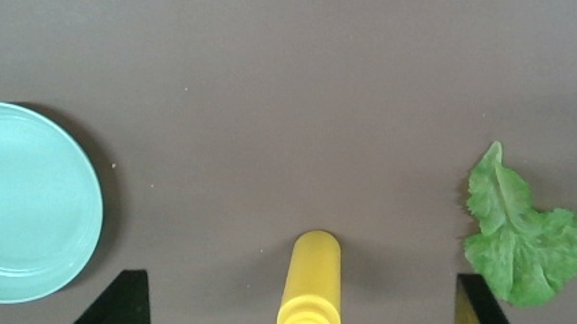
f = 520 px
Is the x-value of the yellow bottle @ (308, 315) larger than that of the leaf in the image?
no
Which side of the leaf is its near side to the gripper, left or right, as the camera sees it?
left
